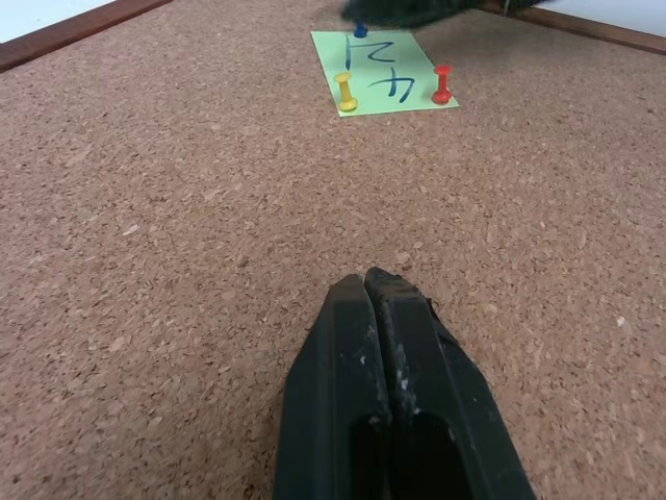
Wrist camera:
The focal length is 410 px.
Query: The green note seen at x=383, y=72 closer than the spot at x=403, y=171? Write 1 for yes and 0 for no.
Result: 0
Query: What depth would a depth sensor at the camera report for the spot at x=36, y=172? Round it.
Result: roughly 5 in
Query: How far off is the spot at x=255, y=463 from whoever took this picture? Round it.
Result: roughly 3 in
Query: From the camera's point of view, which is nearer: the spot at x=292, y=79 or the spot at x=347, y=273?
Result: the spot at x=347, y=273
Query: Pick the nearer of the spot at x=222, y=338 and the spot at x=632, y=248.
Result: the spot at x=222, y=338
